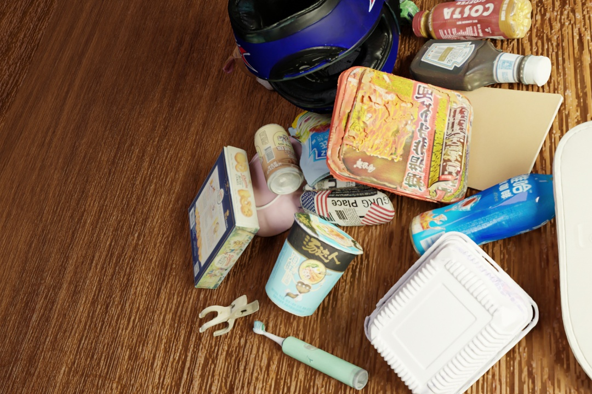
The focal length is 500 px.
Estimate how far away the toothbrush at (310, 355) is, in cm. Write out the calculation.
Opposite edges: (253, 325), (366, 382)
Actual size across the view: about 17.8 cm
Apparent size = sqrt((366 - 253)^2 + (382 - 325)^2) = 127 px
Depth = focal length * actual size / apparent size = 500 * 17.8 / 127 = 70.1 cm
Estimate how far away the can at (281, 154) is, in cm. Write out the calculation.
Opposite edges: (267, 124), (289, 193)
Actual size across the view: about 11.7 cm
Apparent size = sqrt((289 - 267)^2 + (193 - 124)^2) = 72 px
Depth = focal length * actual size / apparent size = 500 * 11.7 / 72 = 81.2 cm
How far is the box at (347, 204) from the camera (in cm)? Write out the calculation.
Opposite edges: (303, 191), (393, 217)
Actual size across the view: about 13.7 cm
Apparent size = sqrt((393 - 303)^2 + (217 - 191)^2) = 94 px
Depth = focal length * actual size / apparent size = 500 * 13.7 / 94 = 72.9 cm
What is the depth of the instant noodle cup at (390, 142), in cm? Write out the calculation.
Opposite edges: (331, 117), (469, 153)
Actual size across the view: about 18.7 cm
Apparent size = sqrt((469 - 331)^2 + (153 - 117)^2) = 143 px
Depth = focal length * actual size / apparent size = 500 * 18.7 / 143 = 65.4 cm
